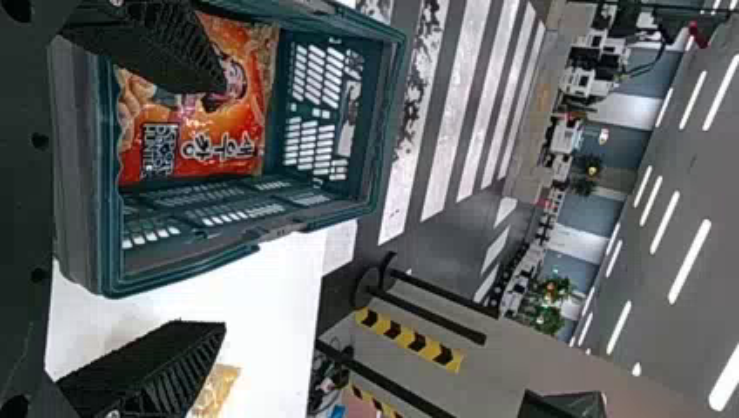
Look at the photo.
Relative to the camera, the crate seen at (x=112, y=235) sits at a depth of 0.20 m.
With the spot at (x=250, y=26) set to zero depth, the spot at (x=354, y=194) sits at 0.07 m.
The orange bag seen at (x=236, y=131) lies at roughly 0.39 m from the camera.
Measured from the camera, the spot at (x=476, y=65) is 3.35 m away.
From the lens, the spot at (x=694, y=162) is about 6.46 m away.
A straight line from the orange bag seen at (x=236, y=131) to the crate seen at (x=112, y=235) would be 0.21 m long.
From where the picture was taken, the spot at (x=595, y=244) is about 13.17 m away.
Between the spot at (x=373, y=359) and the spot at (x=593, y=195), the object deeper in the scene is the spot at (x=593, y=195).
